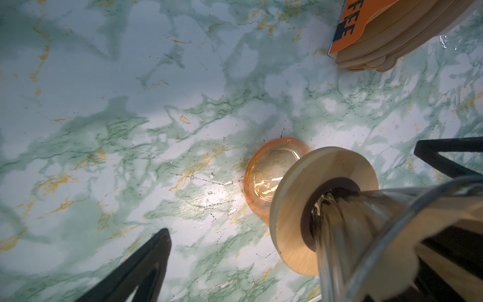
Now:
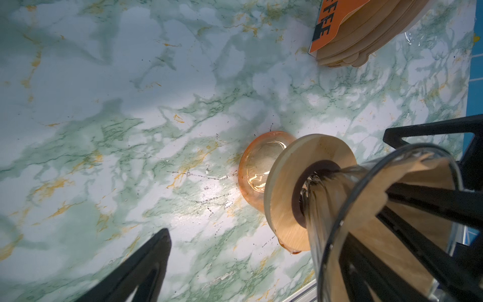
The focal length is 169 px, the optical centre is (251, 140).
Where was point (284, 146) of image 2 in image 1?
[296, 155]
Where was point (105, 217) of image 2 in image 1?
[107, 215]
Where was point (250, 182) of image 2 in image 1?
[256, 189]
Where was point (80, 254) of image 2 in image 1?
[81, 250]
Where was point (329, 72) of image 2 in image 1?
[350, 76]
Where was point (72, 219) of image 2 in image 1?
[74, 215]
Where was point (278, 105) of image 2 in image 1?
[291, 110]
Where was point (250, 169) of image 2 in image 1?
[257, 176]
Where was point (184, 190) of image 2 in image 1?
[187, 194]
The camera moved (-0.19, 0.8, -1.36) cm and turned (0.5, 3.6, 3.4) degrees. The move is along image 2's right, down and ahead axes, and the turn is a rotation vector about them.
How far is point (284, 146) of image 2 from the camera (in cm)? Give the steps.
Match in image 1: (296, 155)
Lens distortion: small
With the camera's turn undone = (296, 155) rotated by (-0.5, -3.6, -3.4) degrees = (286, 154)
Disparity in y = 154 - 146 = 8 px, too small to triangulate
Depth ~ 24.3 cm
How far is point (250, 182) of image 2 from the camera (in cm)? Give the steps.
Match in image 1: (256, 189)
Lens distortion: small
With the camera's turn undone = (256, 189) rotated by (-0.5, -3.6, -3.4) degrees = (248, 191)
Disparity in y = 191 - 182 = 9 px, too small to triangulate
Depth ~ 23.2 cm
